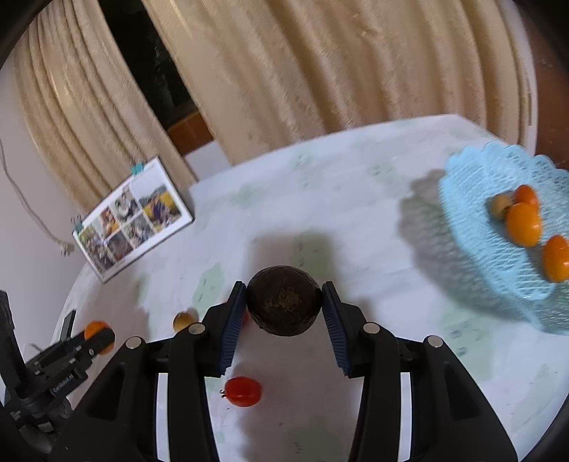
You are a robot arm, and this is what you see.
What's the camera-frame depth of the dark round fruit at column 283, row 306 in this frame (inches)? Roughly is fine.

4

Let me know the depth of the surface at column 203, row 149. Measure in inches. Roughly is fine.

27

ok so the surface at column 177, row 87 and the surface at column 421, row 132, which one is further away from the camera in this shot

surface at column 177, row 87

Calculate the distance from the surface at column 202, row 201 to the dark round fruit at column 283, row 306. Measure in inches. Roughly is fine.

15

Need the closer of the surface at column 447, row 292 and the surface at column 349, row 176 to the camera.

surface at column 447, row 292

